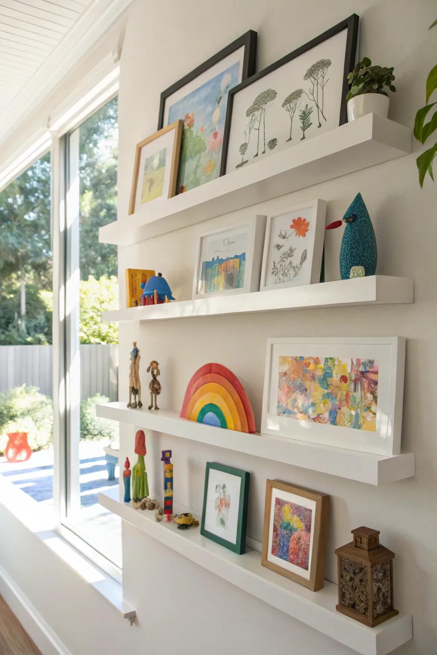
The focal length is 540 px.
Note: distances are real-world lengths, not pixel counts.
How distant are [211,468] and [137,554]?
0.61 m

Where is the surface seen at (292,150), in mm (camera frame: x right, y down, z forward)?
(153, -364, 1108)

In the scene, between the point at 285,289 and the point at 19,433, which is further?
the point at 19,433

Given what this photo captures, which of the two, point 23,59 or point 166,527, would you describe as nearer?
point 166,527

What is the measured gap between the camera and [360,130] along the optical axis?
3.17 ft

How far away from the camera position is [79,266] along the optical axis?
272 cm

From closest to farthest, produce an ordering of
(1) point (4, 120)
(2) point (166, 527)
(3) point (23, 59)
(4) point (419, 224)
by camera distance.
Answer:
(4) point (419, 224), (2) point (166, 527), (3) point (23, 59), (1) point (4, 120)

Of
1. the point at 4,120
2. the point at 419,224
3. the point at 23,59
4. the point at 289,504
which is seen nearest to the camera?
the point at 419,224

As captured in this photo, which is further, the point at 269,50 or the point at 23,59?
the point at 23,59

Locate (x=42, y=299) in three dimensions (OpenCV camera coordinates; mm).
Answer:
(-1011, -158, 3082)

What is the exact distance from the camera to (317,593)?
3.71ft

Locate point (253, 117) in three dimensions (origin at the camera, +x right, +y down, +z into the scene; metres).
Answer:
(0.09, -0.54, 1.37)

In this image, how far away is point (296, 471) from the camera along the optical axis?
50.1 inches

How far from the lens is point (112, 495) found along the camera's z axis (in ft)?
6.30

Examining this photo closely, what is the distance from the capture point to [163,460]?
168cm

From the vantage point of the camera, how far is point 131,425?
1962mm

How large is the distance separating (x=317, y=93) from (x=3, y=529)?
10.2 ft

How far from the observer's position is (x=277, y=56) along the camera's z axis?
135cm

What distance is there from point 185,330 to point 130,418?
33cm

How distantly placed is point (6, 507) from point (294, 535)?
250cm

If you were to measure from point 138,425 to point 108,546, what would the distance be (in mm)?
1010

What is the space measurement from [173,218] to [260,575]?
3.22 ft

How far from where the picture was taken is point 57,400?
9.11 ft
